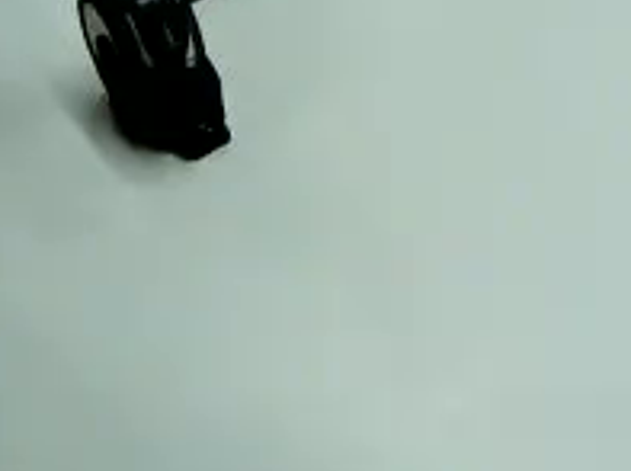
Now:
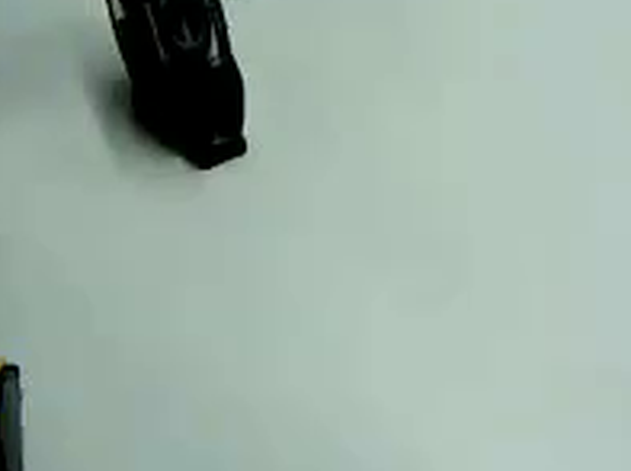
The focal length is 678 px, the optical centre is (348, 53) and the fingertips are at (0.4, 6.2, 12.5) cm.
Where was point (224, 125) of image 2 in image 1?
[210, 116]
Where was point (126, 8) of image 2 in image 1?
[107, 23]
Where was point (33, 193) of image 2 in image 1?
[27, 210]
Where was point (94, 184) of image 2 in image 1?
[83, 194]
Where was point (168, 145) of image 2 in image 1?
[153, 147]
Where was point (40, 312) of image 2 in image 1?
[39, 322]
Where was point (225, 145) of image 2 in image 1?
[213, 135]
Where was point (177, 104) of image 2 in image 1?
[160, 105]
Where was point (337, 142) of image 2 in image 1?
[308, 127]
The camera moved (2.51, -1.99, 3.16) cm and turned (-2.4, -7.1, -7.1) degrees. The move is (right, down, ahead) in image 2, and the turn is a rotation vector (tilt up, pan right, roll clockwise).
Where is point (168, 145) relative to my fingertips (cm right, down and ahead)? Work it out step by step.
In image 1: (153, 147)
Lens distortion: small
Without the rotation = (153, 147) rotated by (2.4, 7.1, 7.1) degrees = (234, 97)
Parallax in x = 234 - 168 = 66 px
Pixels from centre = 234 - 348 = -114 px
Depth = (focal length · move right - pixels from centre · move ahead) / parallax = (678 · 2.51 - (-114) · 3.16) / 66 = (1701.78 - (-360.24)) / 66 = 2062.02 / 66 = 31.2 cm
Right of the camera ≈ -8.6 cm
Down from the camera ≈ 4.4 cm
From the fingertips = (right, down, depth) - fingertips = (-8.6, 4.4, 31.2) - (0.4, 6.2, 12.5) = (-9.0, -1.8, 18.7) cm
If I closed now, would that point be between the fingertips? no
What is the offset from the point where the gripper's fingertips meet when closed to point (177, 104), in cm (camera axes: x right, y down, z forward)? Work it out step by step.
In image 1: (160, 105)
Lens distortion: small
Without the rotation = (160, 105) rotated by (2.4, 7.1, 7.1) degrees = (245, 58)
Parallax in x = 245 - 177 = 68 px
Pixels from centre = 245 - 348 = -103 px
Depth = (focal length · move right - pixels from centre · move ahead) / parallax = (678 · 2.51 - (-103) · 3.16) / 68 = (1701.78 - (-325.48)) / 68 = 2027.26 / 68 = 29.8 cm
Right of the camera ≈ -7.7 cm
Down from the camera ≈ 2.3 cm
From the fingertips = (right, down, depth) - fingertips = (-7.7, 2.3, 29.8) - (0.4, 6.2, 12.5) = (-8.1, -3.9, 17.3) cm
If I closed now, would that point be between the fingertips? no
